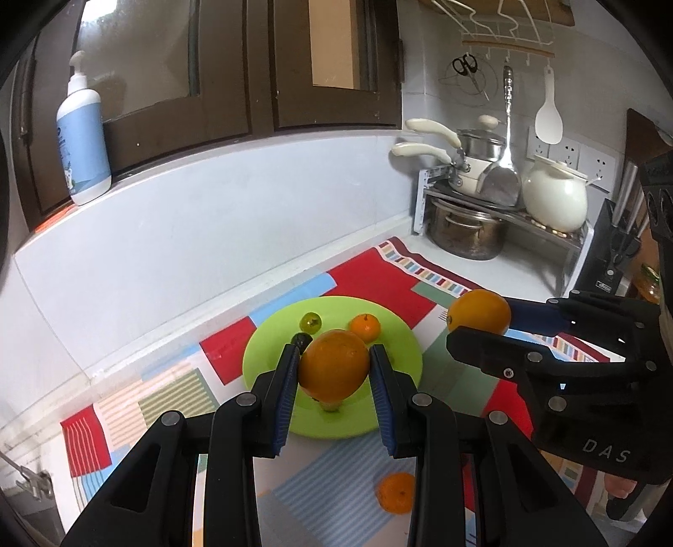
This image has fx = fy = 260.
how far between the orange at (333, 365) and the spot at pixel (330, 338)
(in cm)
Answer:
Somewhere around 1.3 cm.
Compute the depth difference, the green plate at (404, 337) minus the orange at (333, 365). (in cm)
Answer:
The gap is 22.4 cm.
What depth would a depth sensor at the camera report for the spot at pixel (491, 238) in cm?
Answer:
I'd say 48.2 cm.
